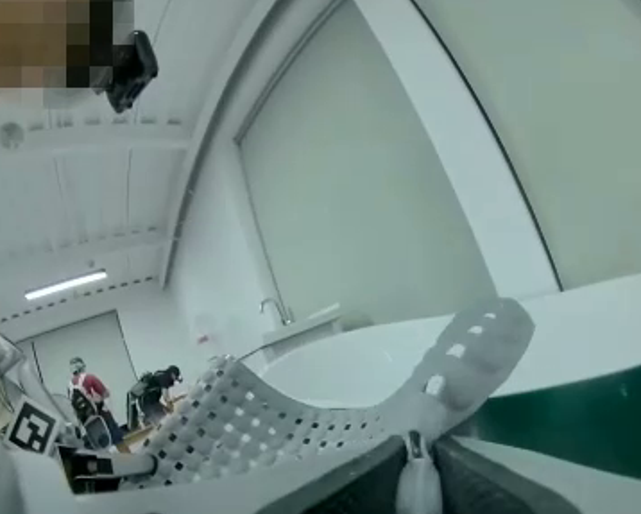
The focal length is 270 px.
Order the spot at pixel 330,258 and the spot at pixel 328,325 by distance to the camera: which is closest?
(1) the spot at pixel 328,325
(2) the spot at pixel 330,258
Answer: (1) the spot at pixel 328,325
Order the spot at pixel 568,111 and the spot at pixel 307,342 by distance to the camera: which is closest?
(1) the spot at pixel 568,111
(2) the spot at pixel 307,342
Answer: (1) the spot at pixel 568,111
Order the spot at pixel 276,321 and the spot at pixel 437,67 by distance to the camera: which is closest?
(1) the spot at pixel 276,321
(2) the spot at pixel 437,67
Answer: (2) the spot at pixel 437,67
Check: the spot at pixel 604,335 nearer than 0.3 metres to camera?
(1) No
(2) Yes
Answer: (1) No
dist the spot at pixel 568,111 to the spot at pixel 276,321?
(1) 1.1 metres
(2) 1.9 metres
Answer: (2) 1.9 metres
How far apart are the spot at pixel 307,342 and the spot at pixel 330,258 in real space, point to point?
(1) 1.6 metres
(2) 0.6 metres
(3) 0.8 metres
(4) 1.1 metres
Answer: (2) 0.6 metres
